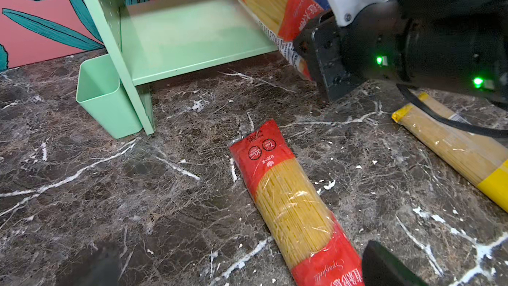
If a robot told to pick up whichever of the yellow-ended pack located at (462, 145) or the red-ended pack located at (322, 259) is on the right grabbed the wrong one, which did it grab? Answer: The red-ended pack
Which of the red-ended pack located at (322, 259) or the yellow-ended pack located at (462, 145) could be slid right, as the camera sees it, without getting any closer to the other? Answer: The yellow-ended pack
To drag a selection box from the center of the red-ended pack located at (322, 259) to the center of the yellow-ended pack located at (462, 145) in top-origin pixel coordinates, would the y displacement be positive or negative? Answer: Negative
